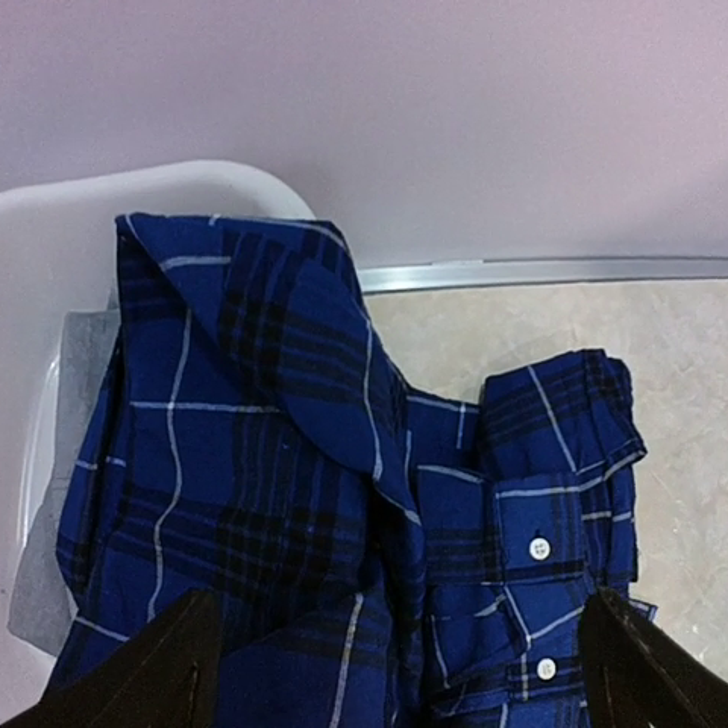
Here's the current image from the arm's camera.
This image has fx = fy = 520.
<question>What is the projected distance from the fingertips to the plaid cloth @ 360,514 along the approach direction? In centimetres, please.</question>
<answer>~9.2 centimetres</answer>
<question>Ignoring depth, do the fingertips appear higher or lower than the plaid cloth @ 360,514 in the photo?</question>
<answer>Lower</answer>
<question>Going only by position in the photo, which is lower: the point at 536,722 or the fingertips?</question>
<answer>The point at 536,722</answer>
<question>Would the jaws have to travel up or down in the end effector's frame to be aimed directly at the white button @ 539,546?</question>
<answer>Down</answer>
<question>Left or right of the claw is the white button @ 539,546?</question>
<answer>Right</answer>
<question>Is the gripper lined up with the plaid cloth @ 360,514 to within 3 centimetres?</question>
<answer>No</answer>
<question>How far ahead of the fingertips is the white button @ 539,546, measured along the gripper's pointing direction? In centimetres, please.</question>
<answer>~14.3 centimetres</answer>
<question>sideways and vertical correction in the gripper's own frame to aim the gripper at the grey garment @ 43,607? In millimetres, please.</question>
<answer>224 millimetres to the left, then 160 millimetres down</answer>
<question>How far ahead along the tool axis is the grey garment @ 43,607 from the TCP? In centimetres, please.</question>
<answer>~9.4 centimetres</answer>
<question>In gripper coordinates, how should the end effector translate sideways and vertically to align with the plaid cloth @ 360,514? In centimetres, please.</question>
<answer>1.6 centimetres to the left, then 5.4 centimetres down</answer>
